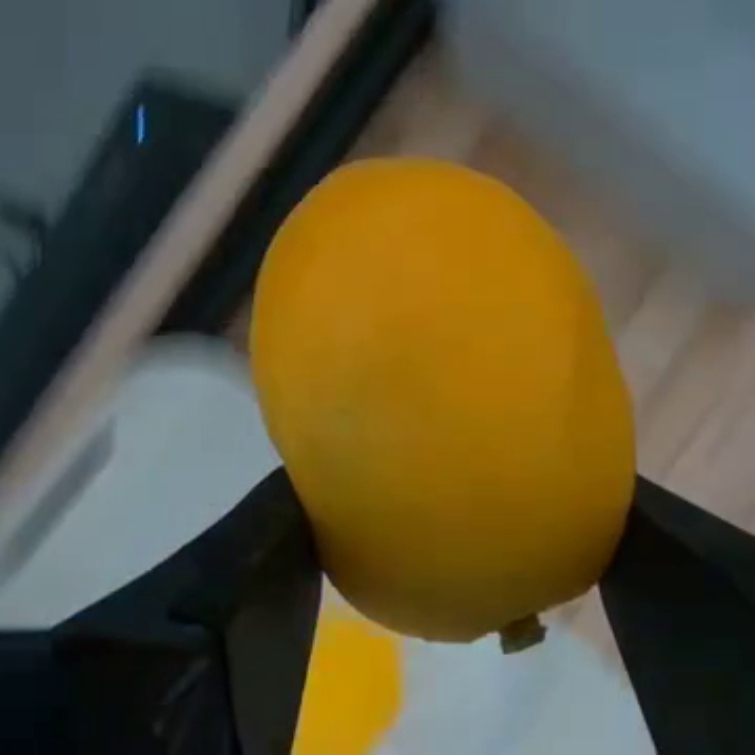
- How long does the yellow fruit @ 441,386 measure from end to end?
- 2.6 inches.
- Could you tell me the width of the yellow fruit @ 441,386?
- 1.8 inches.
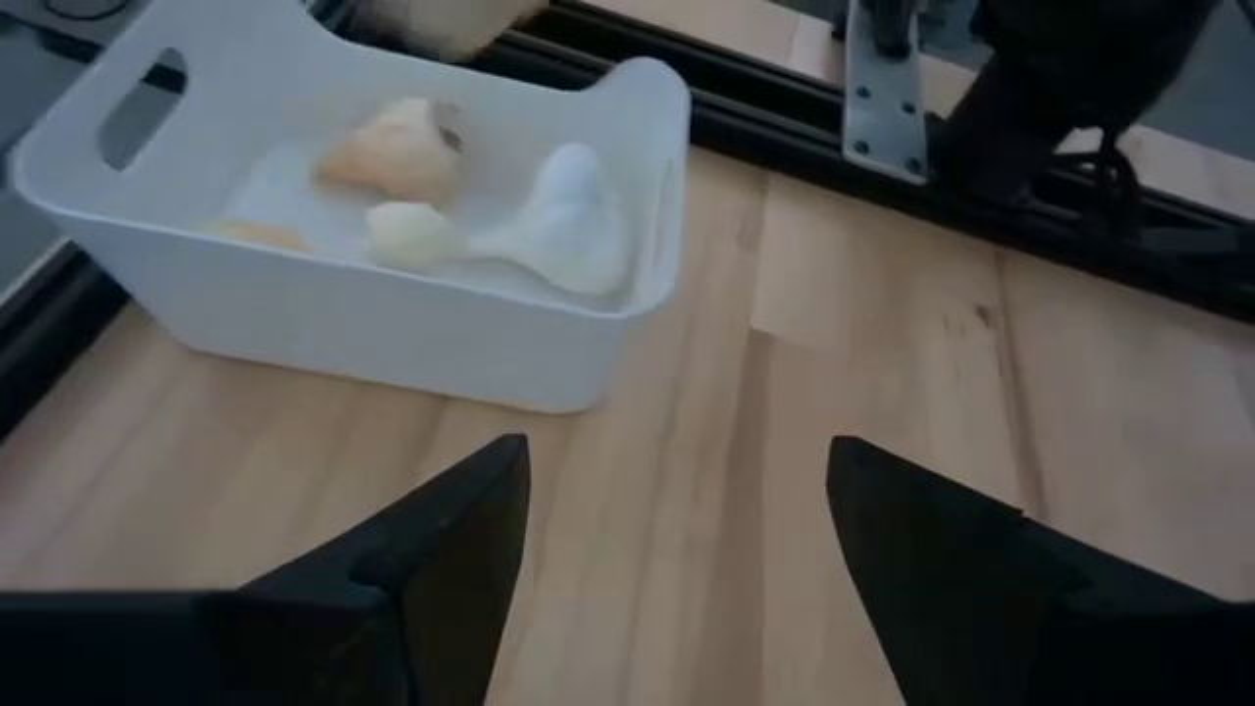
- Could you tell me the width of the whitish garlic bulb @ 399,157?
- 1.8 inches.
